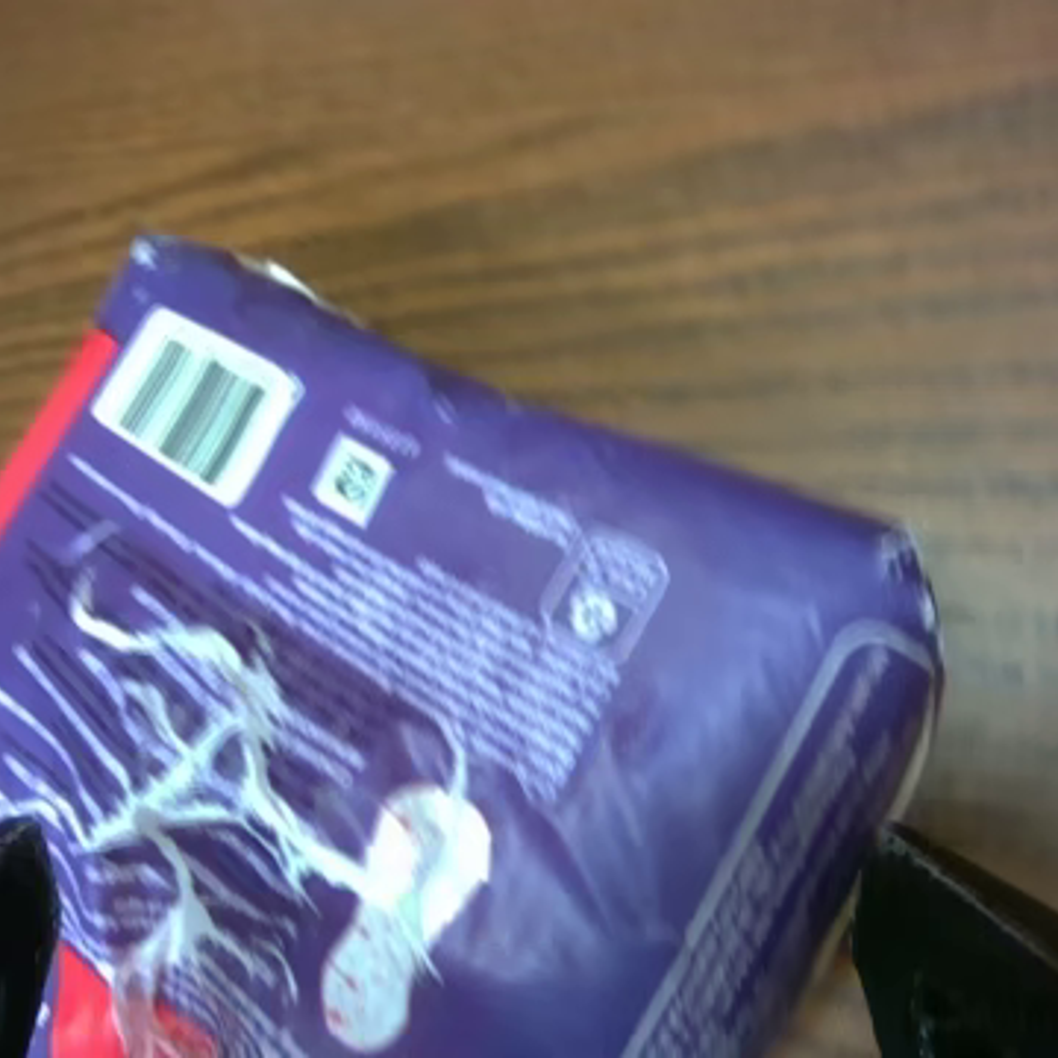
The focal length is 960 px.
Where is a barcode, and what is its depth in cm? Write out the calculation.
Pixel: (195, 401)
Edge pixels: (161, 459), (233, 345)
Size in pixels = √((233 − 161)² + (459 − 345)²) = 135 px
Actual size ≈ 1.9 cm
Distance = focal length × actual size / size in pixels = 960 × 1.9 / 135 = 13.5 cm
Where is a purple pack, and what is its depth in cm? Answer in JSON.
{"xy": [436, 686], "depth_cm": 10.5}
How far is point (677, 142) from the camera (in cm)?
17.7
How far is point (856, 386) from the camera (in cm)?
15.0
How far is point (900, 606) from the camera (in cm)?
9.5
